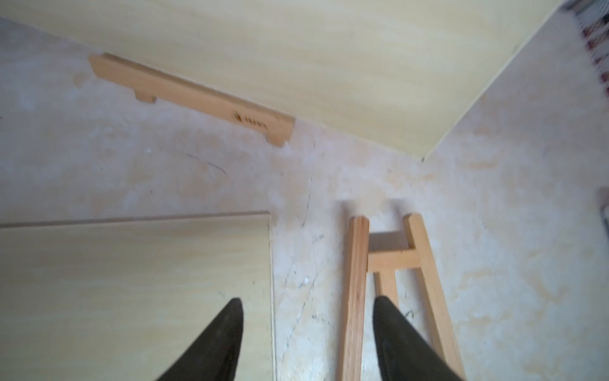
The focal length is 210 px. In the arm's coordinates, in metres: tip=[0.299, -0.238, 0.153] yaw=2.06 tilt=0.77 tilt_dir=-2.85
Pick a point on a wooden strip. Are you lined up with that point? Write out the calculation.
Wooden strip: pixel (356, 261)
Where the gripper would land if it went straight down: (283, 277)
Error right in the image ≈ 0.073 m
Error up in the image ≈ 0.016 m
Image right, in the arm's axes = (cos(yaw), sin(yaw)) = (cos(2.06), sin(2.06)) = (-0.470, 0.883)
Image up, in the arm's axes = (-sin(yaw), cos(yaw)) = (-0.883, -0.470)
Move = error right × image right + error up × image up = 0.073 × (-0.470, 0.883) + 0.016 × (-0.883, -0.470) = (-0.048, 0.057) m
New position = tip + move = (0.299, -0.238) + (-0.048, 0.057) = (0.251, -0.181) m
Length of the move = √((-0.048)² + 0.057²) = 0.075 m
Lined up (within 0.02 m)? 0.075 ≥ 0.02, so no
